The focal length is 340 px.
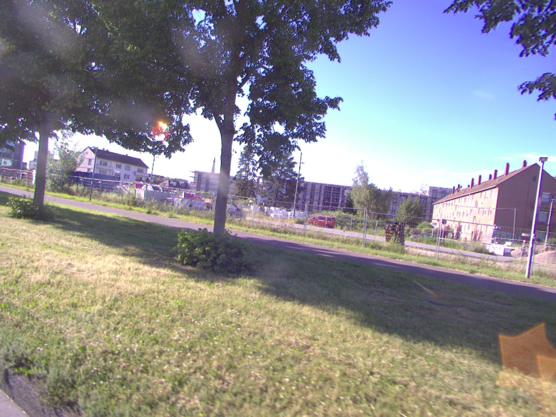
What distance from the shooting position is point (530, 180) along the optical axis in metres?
50.2

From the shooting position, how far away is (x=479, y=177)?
7159 centimetres

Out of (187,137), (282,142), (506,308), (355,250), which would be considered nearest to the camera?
(506,308)

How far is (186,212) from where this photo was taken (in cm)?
2458

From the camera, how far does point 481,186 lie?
65.2 metres

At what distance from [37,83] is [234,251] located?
7.94 m

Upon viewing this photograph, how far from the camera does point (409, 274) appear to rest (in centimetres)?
1005

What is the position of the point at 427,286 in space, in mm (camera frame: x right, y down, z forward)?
(3932, 1986, 8833)

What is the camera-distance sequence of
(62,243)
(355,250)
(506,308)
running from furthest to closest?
(355,250) > (62,243) > (506,308)

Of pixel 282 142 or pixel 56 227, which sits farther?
pixel 56 227

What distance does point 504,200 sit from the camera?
5094 centimetres

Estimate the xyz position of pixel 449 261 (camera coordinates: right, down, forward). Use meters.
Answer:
(7.57, 2.27, 14.82)

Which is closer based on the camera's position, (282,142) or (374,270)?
(374,270)

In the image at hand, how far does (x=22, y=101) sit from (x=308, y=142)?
11.2 m

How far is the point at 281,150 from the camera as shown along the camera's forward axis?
998 cm

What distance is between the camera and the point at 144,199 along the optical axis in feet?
98.3

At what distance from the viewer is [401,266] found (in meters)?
12.4

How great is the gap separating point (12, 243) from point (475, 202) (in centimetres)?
6866

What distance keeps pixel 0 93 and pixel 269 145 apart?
434 inches

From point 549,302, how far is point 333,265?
549cm

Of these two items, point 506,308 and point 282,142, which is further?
point 282,142

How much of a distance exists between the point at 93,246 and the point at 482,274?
42.8 feet

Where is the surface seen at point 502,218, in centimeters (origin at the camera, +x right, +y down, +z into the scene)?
(3418, 144, 5091)
